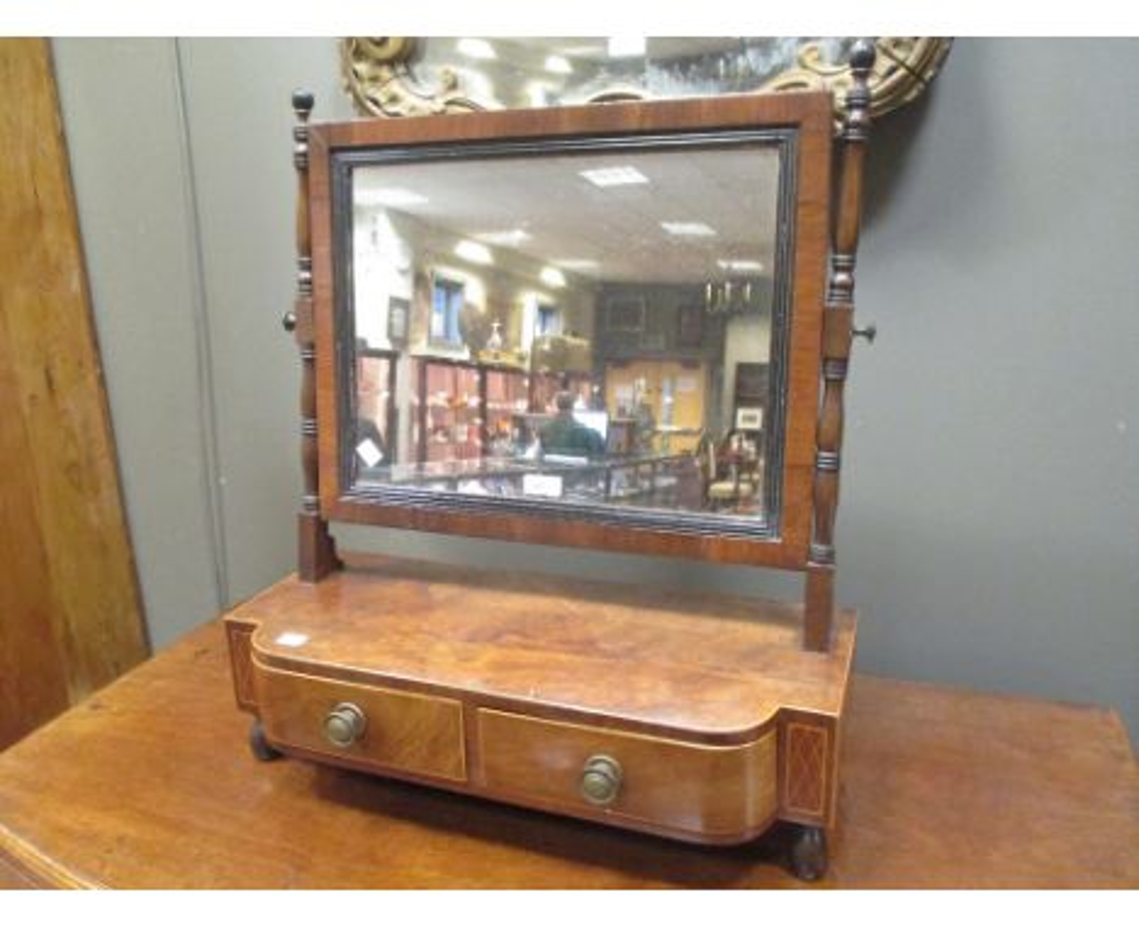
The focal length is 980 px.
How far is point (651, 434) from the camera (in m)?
0.815
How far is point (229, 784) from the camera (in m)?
0.811
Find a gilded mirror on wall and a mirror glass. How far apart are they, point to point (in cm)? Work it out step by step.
Gilded mirror on wall: pixel (614, 71), depth ≈ 93.2 cm
Mirror glass: pixel (570, 327), depth ≈ 82.3 cm
Difference in the image plane ≈ 26.2 cm
Depth difference = 93.2 - 82.3 = 10.9 cm
Distance = sqrt(difference in the image plane^2 + depth difference^2) = sqrt(26.2^2 + 10.9^2) = 28.4 cm
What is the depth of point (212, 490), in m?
1.297
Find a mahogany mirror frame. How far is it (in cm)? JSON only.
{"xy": [801, 368], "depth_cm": 73.7}
